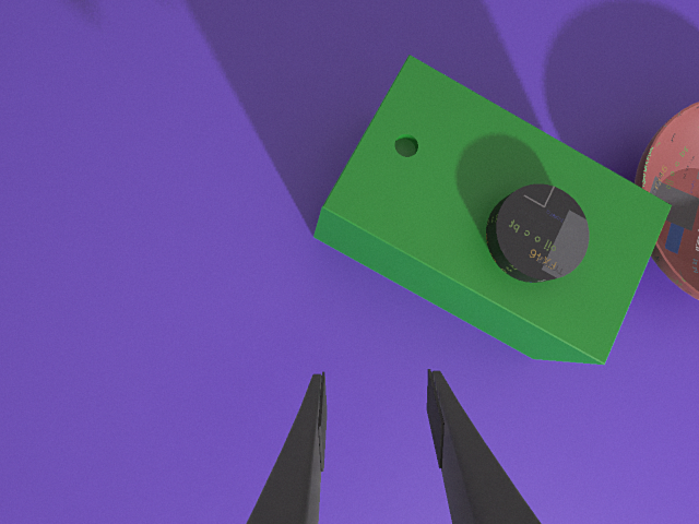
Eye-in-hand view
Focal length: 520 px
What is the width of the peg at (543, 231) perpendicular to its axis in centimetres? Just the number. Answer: 4
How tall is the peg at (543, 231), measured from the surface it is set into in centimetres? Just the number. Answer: 1
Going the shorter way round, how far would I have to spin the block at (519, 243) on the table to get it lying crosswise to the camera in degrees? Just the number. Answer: 28
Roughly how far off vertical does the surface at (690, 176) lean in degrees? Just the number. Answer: 90
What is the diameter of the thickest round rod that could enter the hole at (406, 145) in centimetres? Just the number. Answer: 1
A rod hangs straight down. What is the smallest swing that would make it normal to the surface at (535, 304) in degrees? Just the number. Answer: 0
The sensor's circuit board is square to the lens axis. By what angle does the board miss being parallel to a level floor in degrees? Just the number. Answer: 11
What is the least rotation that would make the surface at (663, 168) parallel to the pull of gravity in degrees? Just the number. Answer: 59
